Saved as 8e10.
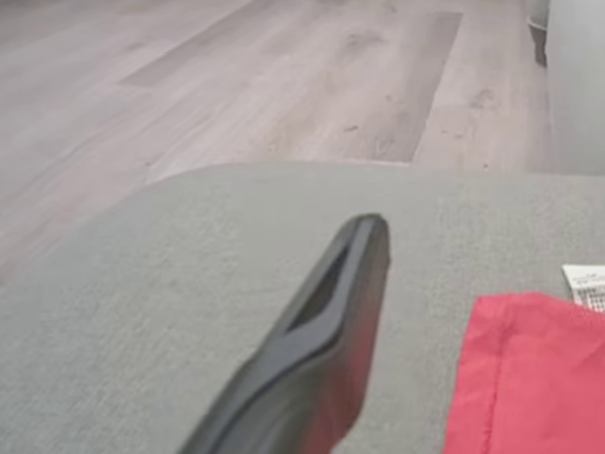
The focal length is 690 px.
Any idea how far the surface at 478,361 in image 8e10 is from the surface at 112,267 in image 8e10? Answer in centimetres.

21.4

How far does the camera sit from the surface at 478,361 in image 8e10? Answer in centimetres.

27.6

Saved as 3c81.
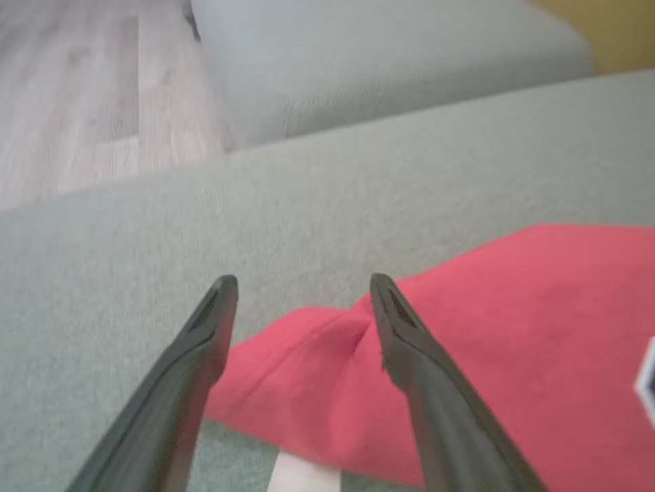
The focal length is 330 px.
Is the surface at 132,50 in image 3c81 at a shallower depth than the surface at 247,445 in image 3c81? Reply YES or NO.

NO

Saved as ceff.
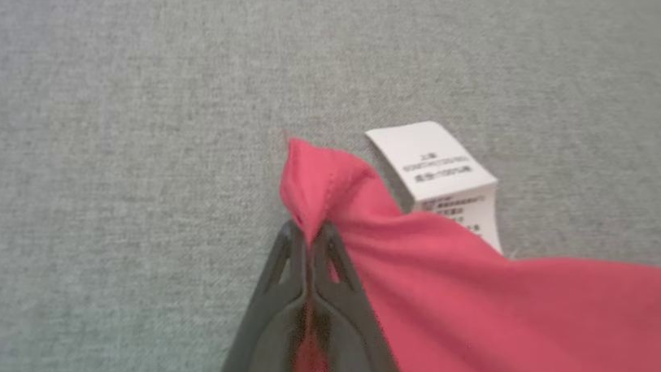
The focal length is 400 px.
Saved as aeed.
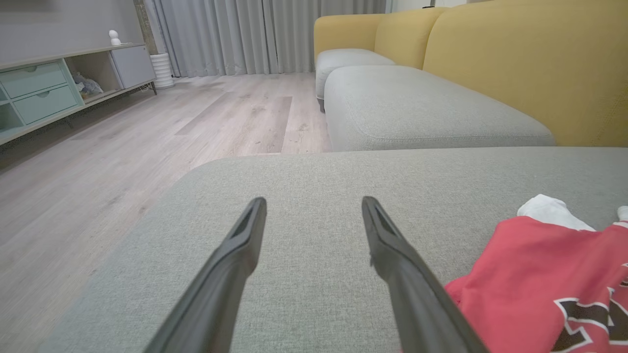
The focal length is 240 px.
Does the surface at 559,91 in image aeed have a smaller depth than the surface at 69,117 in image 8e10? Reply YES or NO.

YES

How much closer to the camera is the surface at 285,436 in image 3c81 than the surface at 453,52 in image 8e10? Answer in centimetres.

179.8

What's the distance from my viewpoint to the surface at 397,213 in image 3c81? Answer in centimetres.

22.5

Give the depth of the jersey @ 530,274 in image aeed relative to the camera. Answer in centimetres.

18.7

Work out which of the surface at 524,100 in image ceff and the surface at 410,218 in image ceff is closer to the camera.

surface at 410,218 in image ceff

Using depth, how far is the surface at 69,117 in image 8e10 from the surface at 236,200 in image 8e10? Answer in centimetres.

124.2

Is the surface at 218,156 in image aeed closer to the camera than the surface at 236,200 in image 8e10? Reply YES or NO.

NO

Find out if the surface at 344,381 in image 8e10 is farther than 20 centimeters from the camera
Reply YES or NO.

NO

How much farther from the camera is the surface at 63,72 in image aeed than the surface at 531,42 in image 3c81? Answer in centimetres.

98.2

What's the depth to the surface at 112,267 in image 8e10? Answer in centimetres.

40.8

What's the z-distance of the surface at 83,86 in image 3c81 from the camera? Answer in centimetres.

118.4

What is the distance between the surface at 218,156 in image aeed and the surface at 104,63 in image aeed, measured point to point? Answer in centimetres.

165.2

